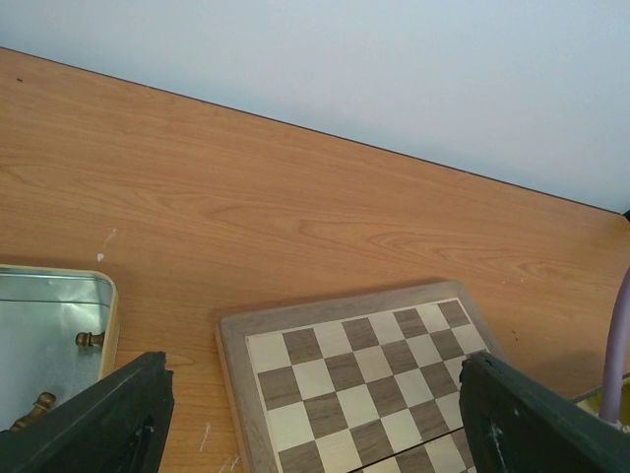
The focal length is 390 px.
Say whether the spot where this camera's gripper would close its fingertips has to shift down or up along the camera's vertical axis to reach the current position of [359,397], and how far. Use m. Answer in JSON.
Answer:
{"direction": "down", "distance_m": 0.101}

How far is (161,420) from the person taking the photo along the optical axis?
0.090 meters

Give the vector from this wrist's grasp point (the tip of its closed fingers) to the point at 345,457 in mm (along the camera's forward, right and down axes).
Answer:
(197, 24, 133)

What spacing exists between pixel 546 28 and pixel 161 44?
51.1cm

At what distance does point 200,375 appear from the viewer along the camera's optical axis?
319 mm

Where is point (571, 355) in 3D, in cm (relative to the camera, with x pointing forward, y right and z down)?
(47.5, 32.4, 14.6)

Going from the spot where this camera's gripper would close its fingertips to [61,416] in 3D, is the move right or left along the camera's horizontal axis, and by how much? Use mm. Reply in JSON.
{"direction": "left", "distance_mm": 42}

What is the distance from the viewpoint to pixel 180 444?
0.931 feet

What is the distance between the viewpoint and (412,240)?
0.510m

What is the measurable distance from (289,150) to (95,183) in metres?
0.251

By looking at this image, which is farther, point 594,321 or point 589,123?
point 589,123

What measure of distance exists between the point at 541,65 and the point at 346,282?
1.410 feet

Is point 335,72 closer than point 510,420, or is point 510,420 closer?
point 510,420

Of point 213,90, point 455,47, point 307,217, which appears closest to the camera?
point 307,217

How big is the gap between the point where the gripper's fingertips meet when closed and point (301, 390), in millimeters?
237

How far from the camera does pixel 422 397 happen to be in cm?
34.6

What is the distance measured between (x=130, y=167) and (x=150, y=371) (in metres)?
0.402

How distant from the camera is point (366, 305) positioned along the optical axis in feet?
1.277

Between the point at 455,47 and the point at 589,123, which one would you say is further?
the point at 589,123

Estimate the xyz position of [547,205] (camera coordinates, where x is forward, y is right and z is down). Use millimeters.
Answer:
(688, 426, -58)

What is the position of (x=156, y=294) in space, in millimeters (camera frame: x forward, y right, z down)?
(350, -142, 51)

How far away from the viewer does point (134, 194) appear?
1.345 ft

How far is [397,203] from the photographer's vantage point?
547 mm

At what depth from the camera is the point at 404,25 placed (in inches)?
19.54

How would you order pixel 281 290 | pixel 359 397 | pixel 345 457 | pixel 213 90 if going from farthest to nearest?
pixel 213 90 > pixel 281 290 > pixel 359 397 > pixel 345 457

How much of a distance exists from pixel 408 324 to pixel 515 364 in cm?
15.3

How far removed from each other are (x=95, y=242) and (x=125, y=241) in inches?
1.00
